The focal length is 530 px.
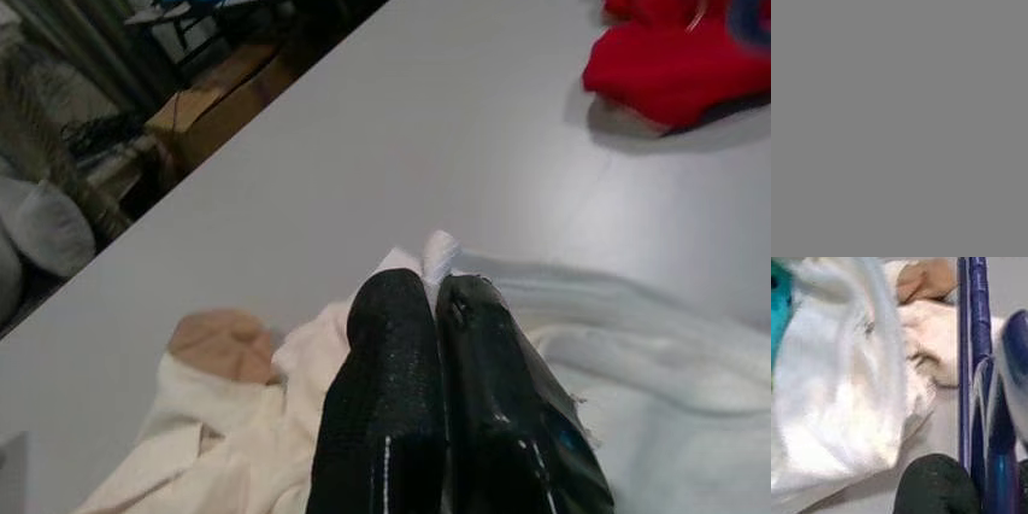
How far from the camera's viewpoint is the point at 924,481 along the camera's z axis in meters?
0.08

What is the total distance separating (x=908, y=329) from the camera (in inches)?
16.94

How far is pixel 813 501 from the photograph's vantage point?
289 mm

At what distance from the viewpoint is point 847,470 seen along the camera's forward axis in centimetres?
27.9

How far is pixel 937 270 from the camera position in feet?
1.77

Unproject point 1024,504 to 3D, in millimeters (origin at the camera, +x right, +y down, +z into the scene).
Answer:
(17, 16, 69)

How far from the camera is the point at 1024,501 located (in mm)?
70

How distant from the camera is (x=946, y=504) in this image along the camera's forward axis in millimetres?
70

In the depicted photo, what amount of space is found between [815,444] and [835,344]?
0.222ft

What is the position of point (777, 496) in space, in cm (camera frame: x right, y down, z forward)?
(-6.4, 6.0, 28.2)

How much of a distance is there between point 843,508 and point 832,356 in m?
0.09

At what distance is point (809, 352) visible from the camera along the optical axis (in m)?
0.32

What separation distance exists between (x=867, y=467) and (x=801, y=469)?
0.04 meters

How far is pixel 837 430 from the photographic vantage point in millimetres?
290

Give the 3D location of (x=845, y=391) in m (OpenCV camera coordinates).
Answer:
(-0.030, 0.004, 0.306)
